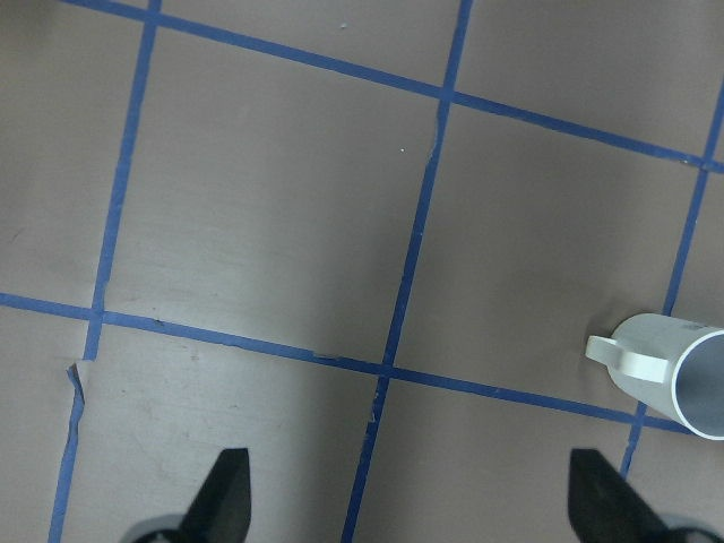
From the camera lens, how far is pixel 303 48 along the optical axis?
42.2 centimetres

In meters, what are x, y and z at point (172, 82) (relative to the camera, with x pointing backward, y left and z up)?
(-0.413, 0.152, 0.151)

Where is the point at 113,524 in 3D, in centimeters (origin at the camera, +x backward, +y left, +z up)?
(-43.7, 21.0, -21.0)

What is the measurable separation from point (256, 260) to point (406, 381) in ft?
0.541

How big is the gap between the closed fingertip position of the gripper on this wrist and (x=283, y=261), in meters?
0.293

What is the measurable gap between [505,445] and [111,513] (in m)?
0.341

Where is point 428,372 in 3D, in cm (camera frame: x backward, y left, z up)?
(-45.6, -5.5, -8.6)

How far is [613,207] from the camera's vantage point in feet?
1.515

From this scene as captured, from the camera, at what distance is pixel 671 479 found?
1.613ft

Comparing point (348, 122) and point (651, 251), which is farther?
point (651, 251)

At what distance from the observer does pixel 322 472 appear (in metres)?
0.453

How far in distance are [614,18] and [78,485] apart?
0.598 m

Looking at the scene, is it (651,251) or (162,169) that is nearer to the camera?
(162,169)

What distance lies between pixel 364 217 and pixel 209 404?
0.664ft

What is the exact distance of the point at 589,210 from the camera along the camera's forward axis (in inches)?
18.09

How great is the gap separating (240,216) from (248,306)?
7.4 cm

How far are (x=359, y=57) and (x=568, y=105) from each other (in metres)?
0.183

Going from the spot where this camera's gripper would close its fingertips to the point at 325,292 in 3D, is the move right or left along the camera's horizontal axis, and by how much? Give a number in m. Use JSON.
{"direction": "left", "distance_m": 0.046}

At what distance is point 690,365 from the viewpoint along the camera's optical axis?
1.505 feet

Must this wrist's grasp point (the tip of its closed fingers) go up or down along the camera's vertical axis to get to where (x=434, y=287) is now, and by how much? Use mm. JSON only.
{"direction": "up", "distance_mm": 45}

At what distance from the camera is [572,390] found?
0.473 metres

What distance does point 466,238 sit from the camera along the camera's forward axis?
1.475ft

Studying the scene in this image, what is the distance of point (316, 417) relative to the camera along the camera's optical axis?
0.448 meters

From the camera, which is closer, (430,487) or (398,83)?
(398,83)

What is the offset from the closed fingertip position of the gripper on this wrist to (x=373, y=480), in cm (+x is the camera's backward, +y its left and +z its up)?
(-29.9, 0.5, -12.3)
